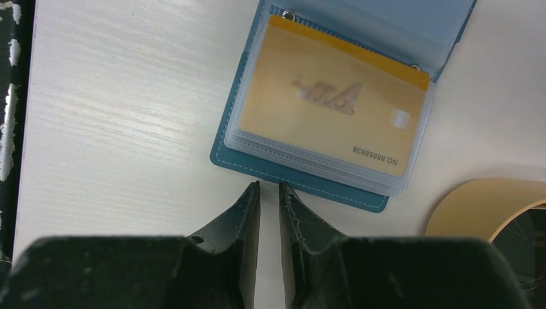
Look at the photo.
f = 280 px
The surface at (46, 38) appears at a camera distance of 12 cm.
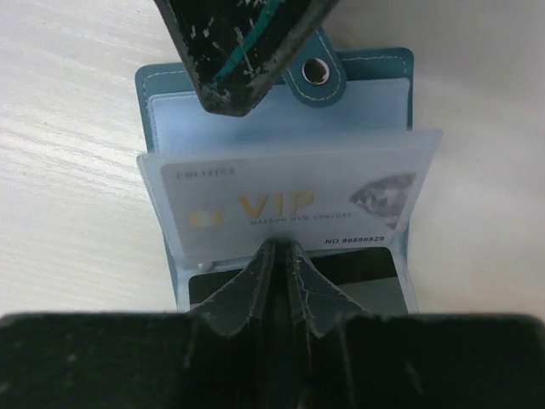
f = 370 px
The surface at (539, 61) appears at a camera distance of 15 cm.
